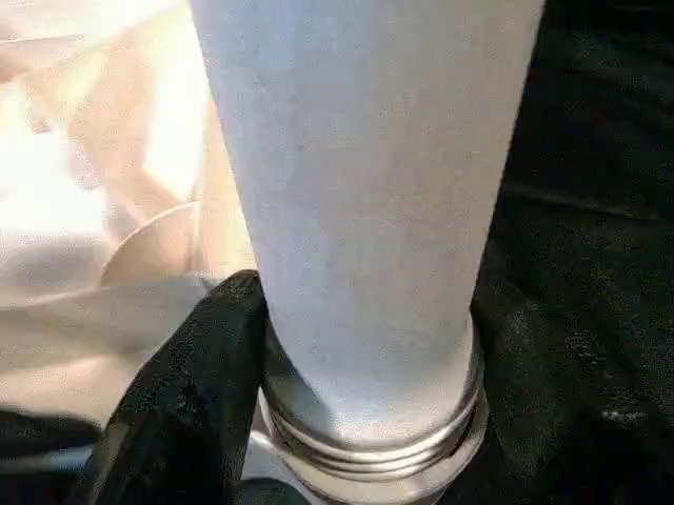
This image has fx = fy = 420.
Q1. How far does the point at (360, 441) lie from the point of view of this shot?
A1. That's 88 mm.

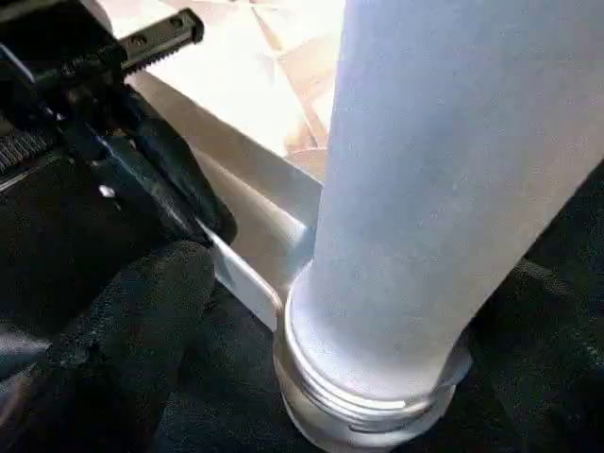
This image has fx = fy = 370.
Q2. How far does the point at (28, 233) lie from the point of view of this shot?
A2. That's 199 mm.

